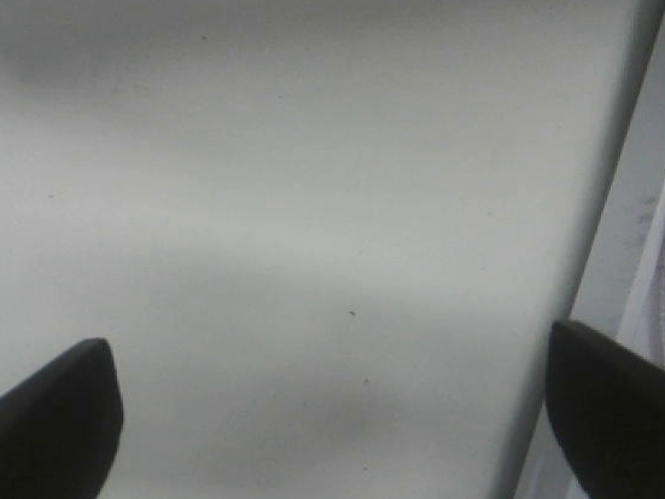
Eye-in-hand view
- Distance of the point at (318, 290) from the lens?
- 25.5 centimetres.
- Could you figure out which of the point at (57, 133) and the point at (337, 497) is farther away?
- The point at (337, 497).
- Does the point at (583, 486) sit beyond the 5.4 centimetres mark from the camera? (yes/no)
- Yes.
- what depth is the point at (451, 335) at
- 27.5 centimetres.
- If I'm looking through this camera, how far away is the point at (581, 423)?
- 11.1 centimetres.
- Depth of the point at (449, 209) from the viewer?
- 26.4 centimetres.
